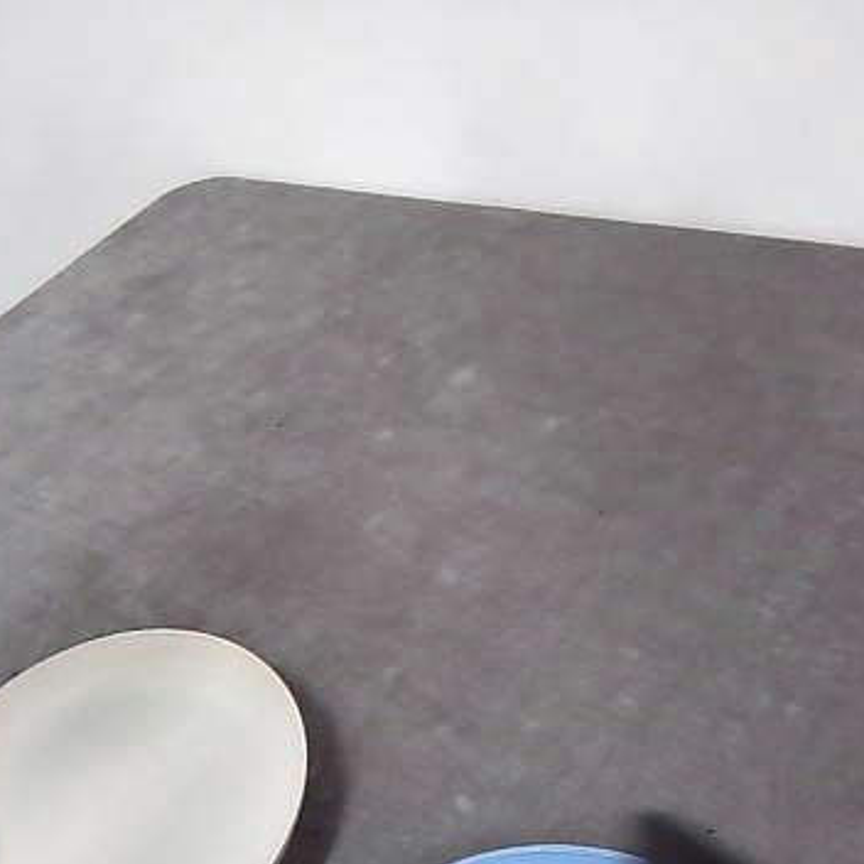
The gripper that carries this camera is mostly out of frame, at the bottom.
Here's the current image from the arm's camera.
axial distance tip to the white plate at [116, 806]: 343 mm
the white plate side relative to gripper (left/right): left
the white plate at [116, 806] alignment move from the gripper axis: left: 88 mm; down: 213 mm
